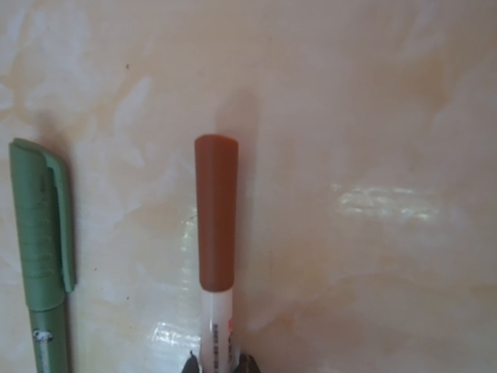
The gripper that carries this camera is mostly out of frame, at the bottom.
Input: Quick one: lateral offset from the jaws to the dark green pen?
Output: 0.060 meters left or so.
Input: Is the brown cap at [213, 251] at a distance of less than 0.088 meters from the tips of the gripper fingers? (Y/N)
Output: Y.
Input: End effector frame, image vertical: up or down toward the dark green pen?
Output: Shift up, then it points at the dark green pen.
